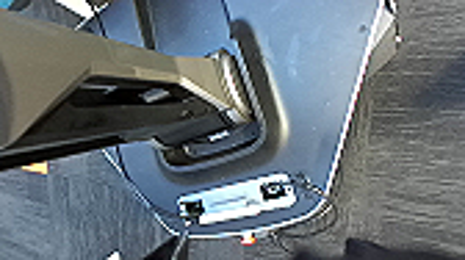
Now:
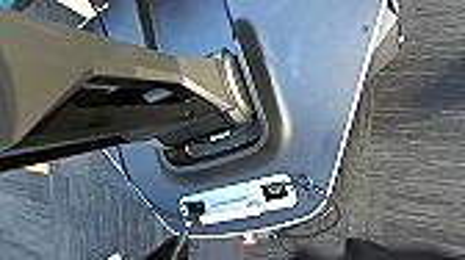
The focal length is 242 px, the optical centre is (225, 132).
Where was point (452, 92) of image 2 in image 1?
[450, 92]
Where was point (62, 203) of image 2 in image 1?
[61, 203]
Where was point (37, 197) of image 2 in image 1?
[37, 197]
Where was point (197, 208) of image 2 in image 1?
[196, 208]
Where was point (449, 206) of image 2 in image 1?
[449, 206]
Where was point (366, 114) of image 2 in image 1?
[364, 114]
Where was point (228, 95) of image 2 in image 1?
[225, 94]
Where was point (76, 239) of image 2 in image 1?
[75, 239]
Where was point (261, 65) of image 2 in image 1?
[258, 64]
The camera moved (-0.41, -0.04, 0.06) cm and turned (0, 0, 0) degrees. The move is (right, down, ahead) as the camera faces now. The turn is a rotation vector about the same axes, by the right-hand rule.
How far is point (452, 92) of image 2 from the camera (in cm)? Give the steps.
In image 1: (450, 92)
Lens distortion: small
Without the rotation = (450, 92) rotated by (0, 0, 0) degrees = (450, 92)
Disparity in x = 450 - 452 = -2 px, too small to triangulate
Depth by eye: about 52.6 cm
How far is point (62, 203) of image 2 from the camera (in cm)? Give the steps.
In image 1: (61, 203)
Lens distortion: small
Without the rotation = (61, 203) rotated by (0, 0, 0) degrees = (61, 203)
Disparity in x = 61 - 62 = -1 px, too small to triangulate
Depth by eye: about 108.1 cm
